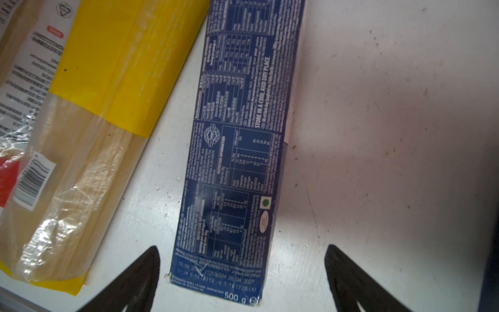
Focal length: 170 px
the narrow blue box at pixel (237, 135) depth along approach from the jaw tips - 5.0 centimetres
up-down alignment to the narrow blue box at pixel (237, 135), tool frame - up by 4.5 centimetres
